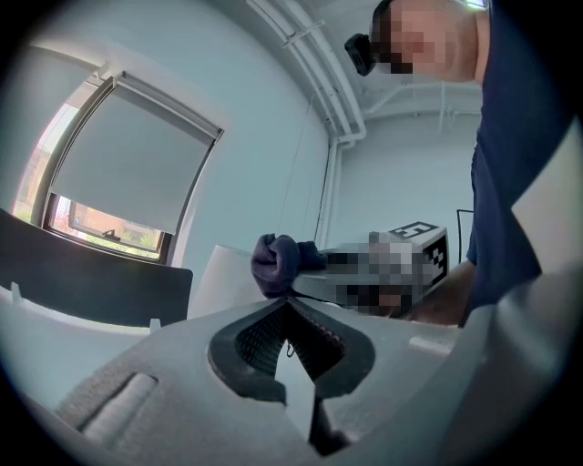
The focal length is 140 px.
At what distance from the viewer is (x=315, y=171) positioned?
1.29 meters

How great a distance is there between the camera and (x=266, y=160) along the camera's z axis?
81.9 centimetres

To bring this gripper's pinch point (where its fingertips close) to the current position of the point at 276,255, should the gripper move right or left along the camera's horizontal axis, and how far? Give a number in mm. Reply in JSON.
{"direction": "left", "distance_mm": 22}

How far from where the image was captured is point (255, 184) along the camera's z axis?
769mm

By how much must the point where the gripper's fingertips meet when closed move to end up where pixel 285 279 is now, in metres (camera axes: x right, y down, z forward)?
(-0.014, -0.008, 0.016)

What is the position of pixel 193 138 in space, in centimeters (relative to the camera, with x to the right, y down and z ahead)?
(-53.9, -51.3, 57.5)

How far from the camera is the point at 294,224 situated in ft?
3.50

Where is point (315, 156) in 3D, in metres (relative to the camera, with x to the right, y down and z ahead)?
(0.242, -0.768, 1.279)

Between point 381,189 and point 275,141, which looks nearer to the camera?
point 275,141

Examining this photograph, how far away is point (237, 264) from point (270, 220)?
65.4cm

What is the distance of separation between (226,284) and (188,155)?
29.67 inches

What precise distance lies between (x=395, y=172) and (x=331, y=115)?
0.99 metres

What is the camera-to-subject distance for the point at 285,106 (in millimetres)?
914

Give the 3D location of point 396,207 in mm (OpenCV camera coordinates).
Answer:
(1070, -252, 1192)

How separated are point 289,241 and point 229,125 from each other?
2.790 feet

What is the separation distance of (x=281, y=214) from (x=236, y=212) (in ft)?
1.10

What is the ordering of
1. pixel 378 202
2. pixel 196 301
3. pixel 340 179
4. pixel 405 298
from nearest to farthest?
pixel 405 298 < pixel 196 301 < pixel 378 202 < pixel 340 179

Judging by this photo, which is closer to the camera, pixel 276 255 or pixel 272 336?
pixel 272 336

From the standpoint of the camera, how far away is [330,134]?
151.1 centimetres

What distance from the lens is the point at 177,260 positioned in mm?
521

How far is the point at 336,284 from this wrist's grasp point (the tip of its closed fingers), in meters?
0.04

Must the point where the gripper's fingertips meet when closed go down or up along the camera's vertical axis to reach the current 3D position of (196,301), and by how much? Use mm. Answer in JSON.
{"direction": "down", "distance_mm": 72}

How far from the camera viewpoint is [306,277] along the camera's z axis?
13.1 cm

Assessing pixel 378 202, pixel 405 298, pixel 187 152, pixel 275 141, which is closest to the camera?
pixel 405 298

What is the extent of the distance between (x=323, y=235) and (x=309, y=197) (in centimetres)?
38.4

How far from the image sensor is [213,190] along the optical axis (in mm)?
573

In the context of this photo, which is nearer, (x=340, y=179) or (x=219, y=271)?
(x=219, y=271)
